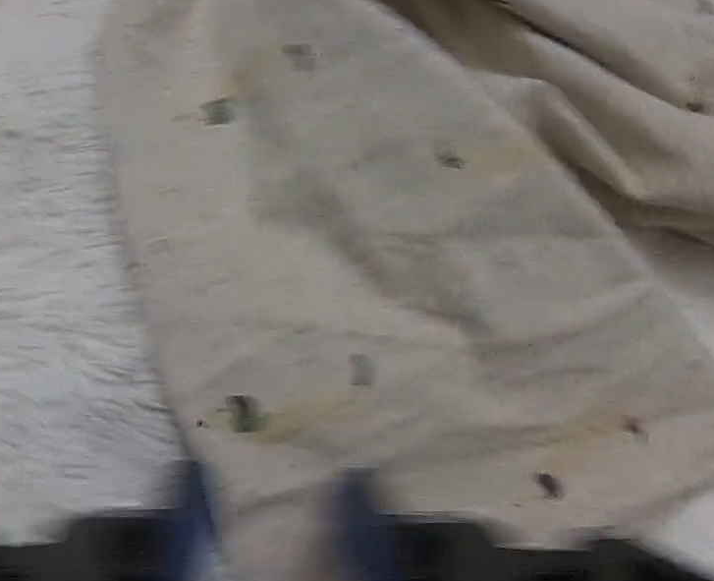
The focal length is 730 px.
Question: What distance separates the spot at pixel (438, 25) from the beige garment at pixel (400, 223)? Report lengths in centimeters. Use a full sentence.
Answer: Measured in 3D, the distance from the spot at pixel (438, 25) to the beige garment at pixel (400, 223) is 7.5 centimetres.

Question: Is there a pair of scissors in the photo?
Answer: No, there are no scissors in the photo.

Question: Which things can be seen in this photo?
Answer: A cloth, a fluffy surface and the gripper's two fingertips are in view.

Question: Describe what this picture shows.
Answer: A blurry close-up shows a gripper with blue tips over a wrinkled beige fabric with small dark and yellowish marks, lying on a white, furry-looking surface.

Question: How far does the camera sit from the beige garment at pixel (400, 223)? Report lengths in centimeters. Use a full sentence.
Answer: The z-distance from the camera to the beige garment at pixel (400, 223) is 17.4 centimetres.

